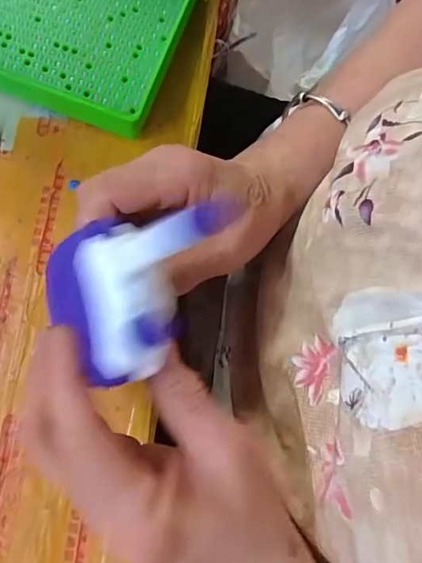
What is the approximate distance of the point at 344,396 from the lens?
0.686ft

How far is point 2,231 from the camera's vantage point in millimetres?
293

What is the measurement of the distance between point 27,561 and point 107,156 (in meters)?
0.260

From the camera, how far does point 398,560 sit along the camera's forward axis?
18.1 centimetres

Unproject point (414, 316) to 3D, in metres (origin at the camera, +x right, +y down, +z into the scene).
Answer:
(0.081, 0.013, 0.190)

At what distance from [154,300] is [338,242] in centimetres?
10.5

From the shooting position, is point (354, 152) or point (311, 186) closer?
point (354, 152)

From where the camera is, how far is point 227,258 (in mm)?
239

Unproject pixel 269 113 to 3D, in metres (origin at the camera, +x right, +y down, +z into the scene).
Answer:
(0.063, -0.185, 0.479)

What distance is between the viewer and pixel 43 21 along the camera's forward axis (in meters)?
0.301

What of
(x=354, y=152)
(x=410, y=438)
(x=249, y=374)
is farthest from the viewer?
(x=249, y=374)

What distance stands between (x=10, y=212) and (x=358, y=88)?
0.816 ft

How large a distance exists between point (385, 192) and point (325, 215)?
3.3 centimetres

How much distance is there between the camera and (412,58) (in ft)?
0.963

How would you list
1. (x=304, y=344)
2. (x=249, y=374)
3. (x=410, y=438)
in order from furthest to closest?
(x=249, y=374) > (x=304, y=344) > (x=410, y=438)

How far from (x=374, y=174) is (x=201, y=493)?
6.15 inches

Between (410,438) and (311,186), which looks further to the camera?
(311,186)

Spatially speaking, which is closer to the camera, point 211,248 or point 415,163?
point 415,163

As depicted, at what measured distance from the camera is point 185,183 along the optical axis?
0.221 metres

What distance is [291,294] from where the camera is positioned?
0.904 feet

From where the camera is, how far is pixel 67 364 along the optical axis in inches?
6.81

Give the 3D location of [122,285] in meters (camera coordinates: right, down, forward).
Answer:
(-0.032, 0.001, 0.159)

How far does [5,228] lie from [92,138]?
0.088 metres
